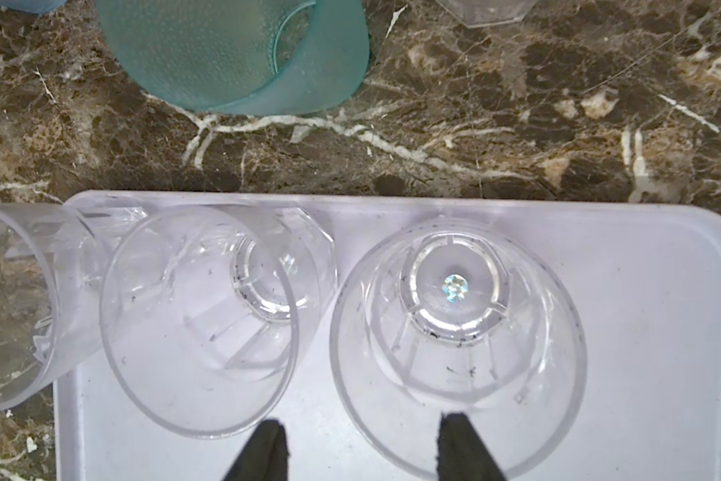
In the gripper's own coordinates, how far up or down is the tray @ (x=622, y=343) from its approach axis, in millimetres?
Shift 75 millimetres down.

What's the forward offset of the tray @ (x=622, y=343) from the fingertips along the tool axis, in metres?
Around 0.100 metres to go.

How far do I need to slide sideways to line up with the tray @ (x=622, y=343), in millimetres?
About 130 millimetres to the right, I think.

